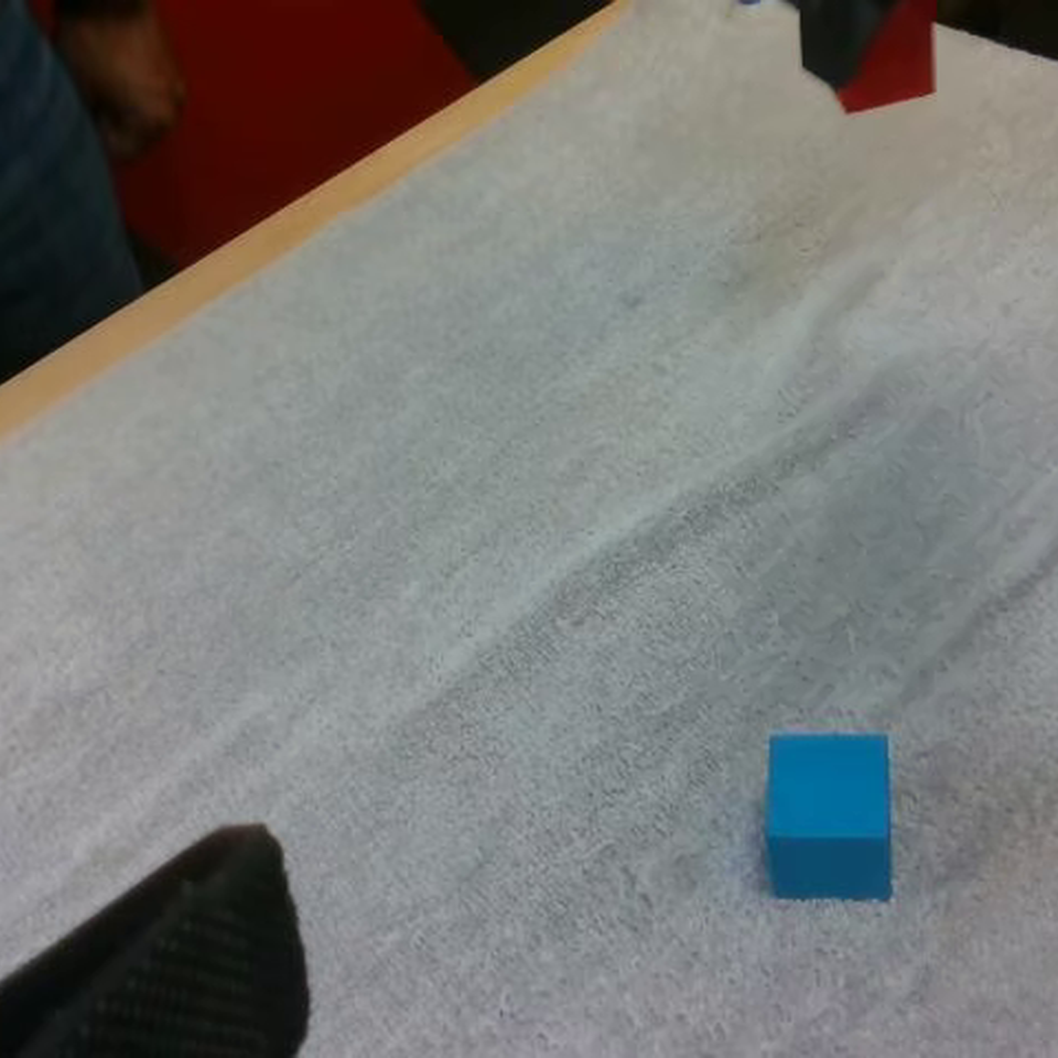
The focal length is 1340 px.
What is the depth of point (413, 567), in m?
0.571
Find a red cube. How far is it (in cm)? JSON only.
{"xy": [889, 54], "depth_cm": 52.0}
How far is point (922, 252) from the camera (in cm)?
66.8
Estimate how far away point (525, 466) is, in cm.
60.4
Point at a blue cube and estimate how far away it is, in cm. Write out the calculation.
Pixel: (827, 814)
Edges: (828, 732), (828, 898)
Size in pixels = 898 - 732 = 166 px
Actual size: about 5.4 cm
Distance = focal length * actual size / size in pixels = 1340 * 5.4 / 166 = 43.6 cm
